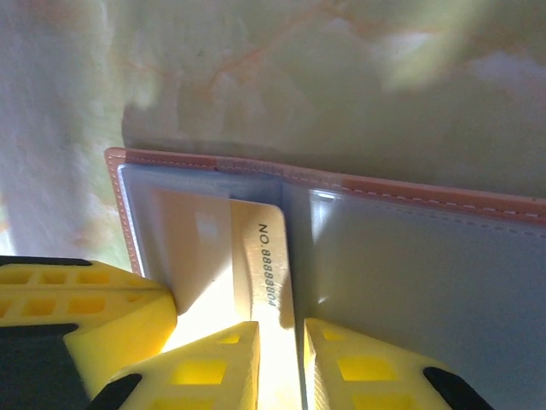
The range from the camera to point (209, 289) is 4.4 inches.
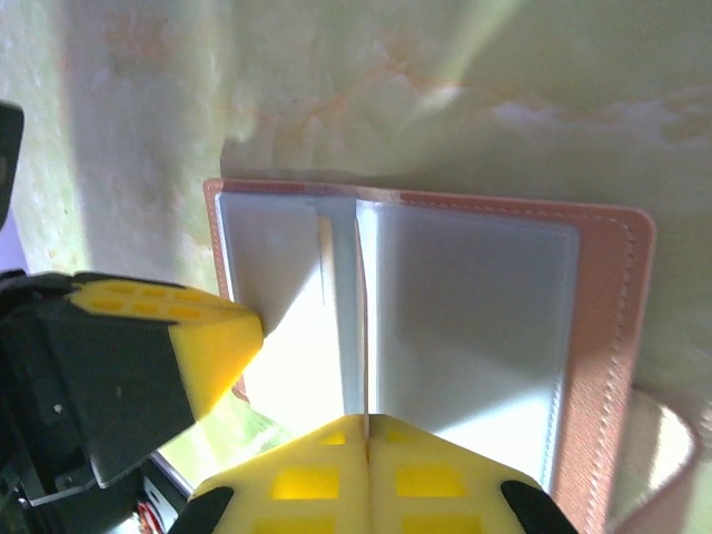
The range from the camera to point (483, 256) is 4.3 inches.
